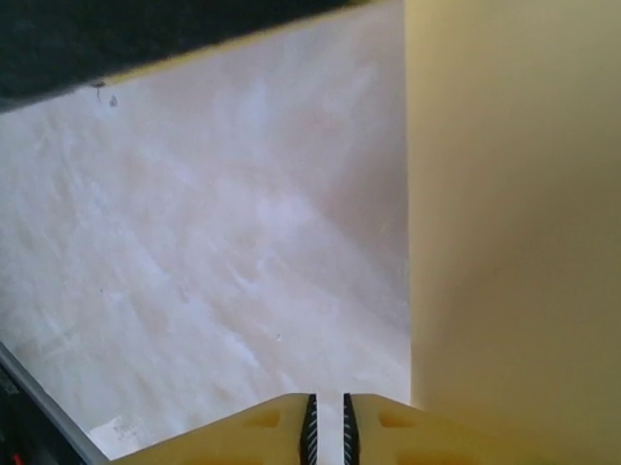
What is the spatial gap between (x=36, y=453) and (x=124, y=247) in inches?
8.48

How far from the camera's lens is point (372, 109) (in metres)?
0.10

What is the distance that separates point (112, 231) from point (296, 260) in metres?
0.10

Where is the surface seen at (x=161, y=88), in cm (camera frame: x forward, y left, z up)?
(14.9, 4.2, 4.1)

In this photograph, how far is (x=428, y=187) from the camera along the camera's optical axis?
0.10 meters

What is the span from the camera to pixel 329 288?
0.399ft

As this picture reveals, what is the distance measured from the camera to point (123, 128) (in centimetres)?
17.0

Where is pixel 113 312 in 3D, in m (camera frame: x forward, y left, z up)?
(0.213, 0.079, -0.032)

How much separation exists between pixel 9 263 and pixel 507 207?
292mm

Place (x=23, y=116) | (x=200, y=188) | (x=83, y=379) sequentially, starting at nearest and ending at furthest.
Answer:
(x=200, y=188) < (x=23, y=116) < (x=83, y=379)

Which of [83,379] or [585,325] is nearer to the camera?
[585,325]

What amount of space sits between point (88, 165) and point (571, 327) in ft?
0.56

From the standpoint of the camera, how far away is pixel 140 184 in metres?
0.17

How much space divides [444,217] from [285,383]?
0.234ft

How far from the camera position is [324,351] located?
0.421 feet

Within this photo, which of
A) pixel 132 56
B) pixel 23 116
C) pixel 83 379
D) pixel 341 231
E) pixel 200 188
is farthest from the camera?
pixel 83 379

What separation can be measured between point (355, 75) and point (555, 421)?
73mm

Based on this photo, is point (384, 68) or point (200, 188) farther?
point (200, 188)

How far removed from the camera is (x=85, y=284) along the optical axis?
0.23 m

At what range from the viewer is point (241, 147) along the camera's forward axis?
0.13 metres

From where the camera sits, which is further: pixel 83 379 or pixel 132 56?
pixel 83 379

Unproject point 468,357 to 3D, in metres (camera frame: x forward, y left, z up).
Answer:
(0.100, -0.030, -0.024)

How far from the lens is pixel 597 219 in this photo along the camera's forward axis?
77 mm
